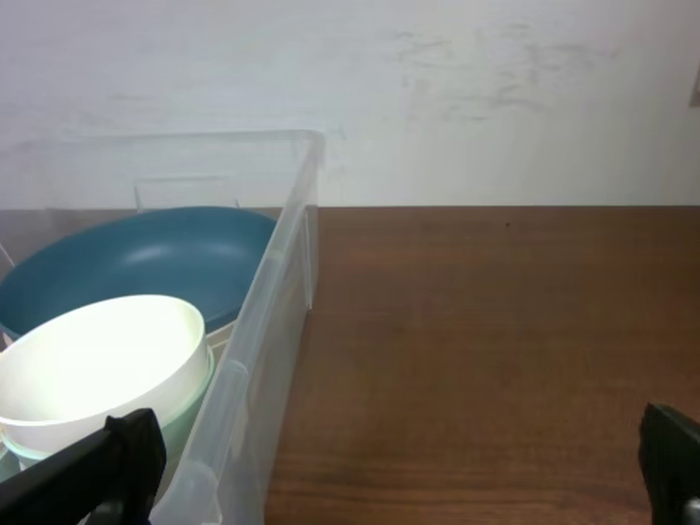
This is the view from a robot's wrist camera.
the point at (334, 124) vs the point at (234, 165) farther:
the point at (334, 124)
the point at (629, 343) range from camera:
0.357m
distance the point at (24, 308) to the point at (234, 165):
0.201m
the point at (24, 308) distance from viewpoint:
0.351m
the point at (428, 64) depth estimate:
0.523m
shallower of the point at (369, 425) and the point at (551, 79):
the point at (369, 425)
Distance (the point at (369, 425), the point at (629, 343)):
0.218m
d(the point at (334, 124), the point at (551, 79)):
0.255m
